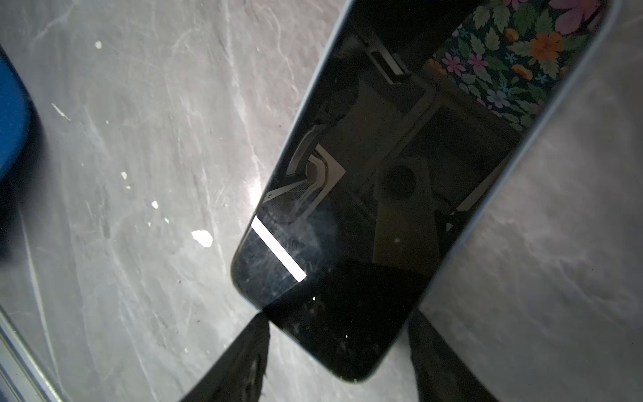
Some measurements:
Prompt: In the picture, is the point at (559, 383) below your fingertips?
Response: Yes.

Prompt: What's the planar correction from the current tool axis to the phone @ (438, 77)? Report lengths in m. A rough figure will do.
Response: Shift 0.04m right and 0.09m up.

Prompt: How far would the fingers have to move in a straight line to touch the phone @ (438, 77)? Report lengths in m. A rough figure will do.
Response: Around 0.10m, I'd say.

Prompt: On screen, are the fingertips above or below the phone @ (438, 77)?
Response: The fingertips appear below the phone @ (438, 77) in the photo.

